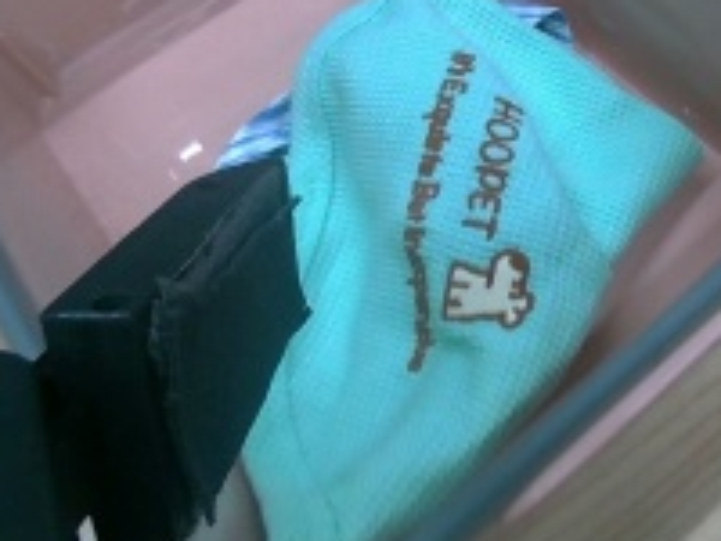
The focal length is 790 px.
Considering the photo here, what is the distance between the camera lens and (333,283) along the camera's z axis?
0.750 ft

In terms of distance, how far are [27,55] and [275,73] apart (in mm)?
91

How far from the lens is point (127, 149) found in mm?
307

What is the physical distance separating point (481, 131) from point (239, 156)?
0.297 ft

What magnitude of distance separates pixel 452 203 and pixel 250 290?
12.2cm

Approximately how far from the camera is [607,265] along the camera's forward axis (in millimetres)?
204

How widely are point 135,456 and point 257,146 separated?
195mm

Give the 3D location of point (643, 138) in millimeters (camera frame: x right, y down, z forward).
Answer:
(84, -39, 222)

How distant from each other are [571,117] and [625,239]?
4.1cm

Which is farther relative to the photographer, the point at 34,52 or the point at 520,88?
the point at 34,52

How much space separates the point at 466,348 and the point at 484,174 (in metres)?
0.047

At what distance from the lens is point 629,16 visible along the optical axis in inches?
9.84

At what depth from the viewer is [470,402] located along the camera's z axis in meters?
0.194

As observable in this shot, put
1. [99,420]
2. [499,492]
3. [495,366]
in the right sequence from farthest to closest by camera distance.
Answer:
1. [495,366]
2. [499,492]
3. [99,420]

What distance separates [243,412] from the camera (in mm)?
93

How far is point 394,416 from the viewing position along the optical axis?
202 millimetres

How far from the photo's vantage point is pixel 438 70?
0.224 metres

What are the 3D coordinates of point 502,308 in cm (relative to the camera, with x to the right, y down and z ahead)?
(3.6, 1.0, 19.8)

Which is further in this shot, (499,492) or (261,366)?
(499,492)

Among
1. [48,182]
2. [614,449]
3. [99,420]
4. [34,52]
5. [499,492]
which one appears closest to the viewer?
[99,420]

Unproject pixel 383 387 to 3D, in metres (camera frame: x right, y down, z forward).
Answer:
(0.007, 0.030, 0.207)

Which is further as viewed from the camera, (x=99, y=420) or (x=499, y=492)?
(x=499, y=492)

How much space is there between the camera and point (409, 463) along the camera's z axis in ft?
0.638
